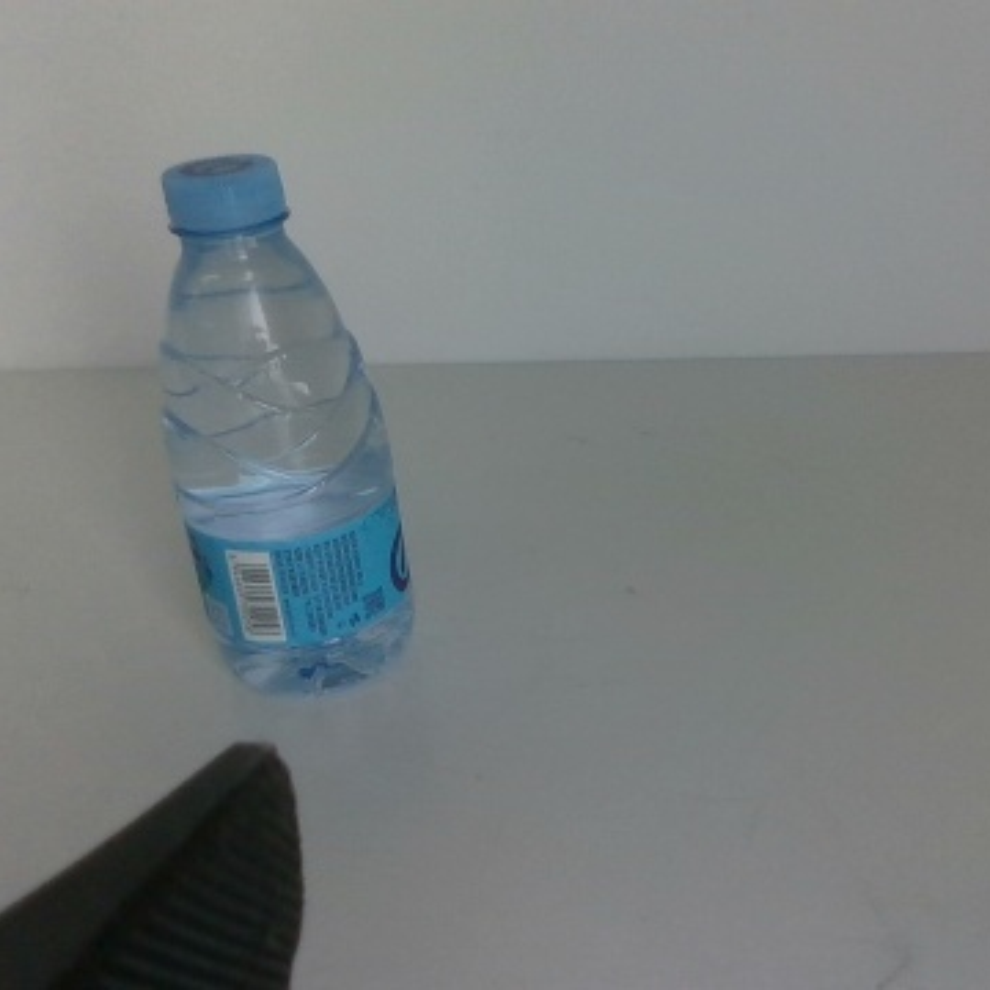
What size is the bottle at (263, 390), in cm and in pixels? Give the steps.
True size ~ 16.8 cm
Edge pixels: (206, 161), (337, 686)
Apparent size = sqrt((337 - 206)**2 + (686 - 161)**2) = 541 px
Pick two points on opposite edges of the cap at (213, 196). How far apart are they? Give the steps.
True size ~ 3.0 cm
Edge pixels: (169, 205), (279, 183)
Apparent size = sqrt((279 - 169)**2 + (205 - 183)**2) = 112 px
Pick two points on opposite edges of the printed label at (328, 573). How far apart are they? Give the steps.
True size ~ 6.3 cm
Edge pixels: (203, 594), (404, 561)
Apparent size = sqrt((404 - 203)**2 + (594 - 561)**2) = 204 px
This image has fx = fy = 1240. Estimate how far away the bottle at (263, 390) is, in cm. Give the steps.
Distance from the camera = focal length * true size / apparent size = 1240 * 16.8 / 541 = 38.5 cm
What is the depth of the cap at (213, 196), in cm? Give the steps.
Distance from the camera = focal length * true size / apparent size = 1240 * 3.0 / 112 = 33.2 cm
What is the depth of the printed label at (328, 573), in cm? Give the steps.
Distance from the camera = focal length * true size / apparent size = 1240 * 6.3 / 204 = 38.3 cm
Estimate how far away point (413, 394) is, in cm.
62.7
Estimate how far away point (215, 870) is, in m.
0.097
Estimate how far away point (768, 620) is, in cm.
43.4
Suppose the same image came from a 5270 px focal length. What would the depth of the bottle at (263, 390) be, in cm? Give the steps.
Distance from the camera = focal length * true size / apparent size = 5270 * 16.8 / 541 = 163.7 cm
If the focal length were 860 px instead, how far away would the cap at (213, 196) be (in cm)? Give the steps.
Distance from the camera = focal length * true size / apparent size = 860 * 3.0 / 112 = 23.0 cm
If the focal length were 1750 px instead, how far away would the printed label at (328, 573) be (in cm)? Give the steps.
Distance from the camera = focal length * true size / apparent size = 1750 * 6.3 / 204 = 54.0 cm
